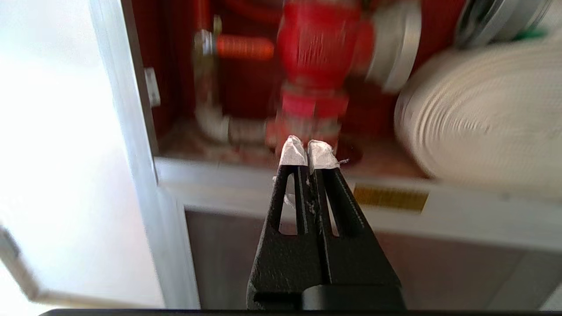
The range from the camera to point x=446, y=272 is 42.2 centimeters.
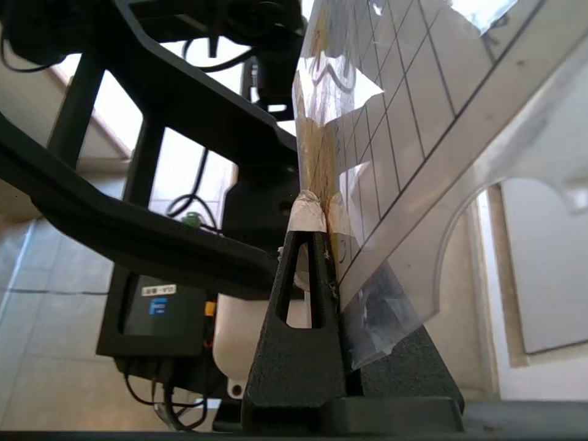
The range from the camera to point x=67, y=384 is 124.3 centimeters.
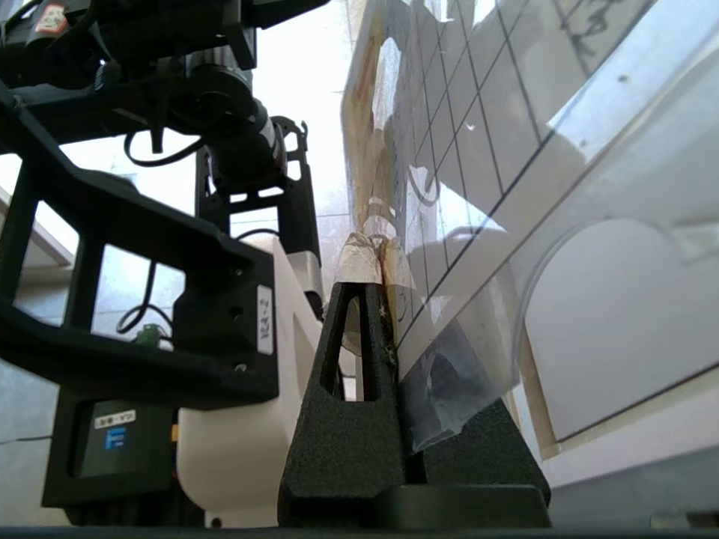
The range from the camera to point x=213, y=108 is 50.3 centimeters.
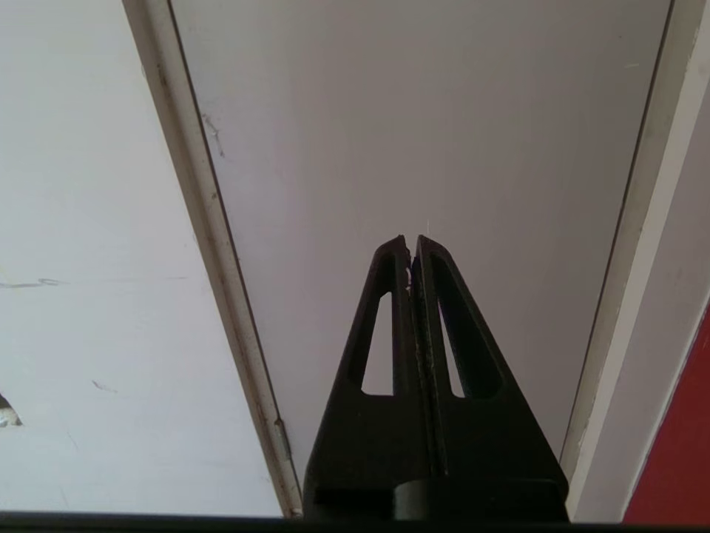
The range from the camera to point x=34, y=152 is 58.9 centimeters.
